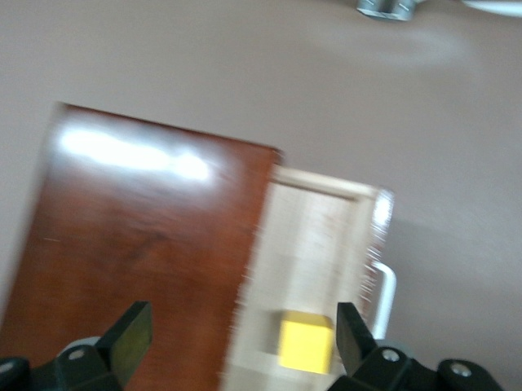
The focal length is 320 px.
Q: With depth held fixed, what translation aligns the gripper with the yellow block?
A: Right by 6 cm, then down by 10 cm.
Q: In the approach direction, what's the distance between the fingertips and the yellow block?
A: About 17 cm.
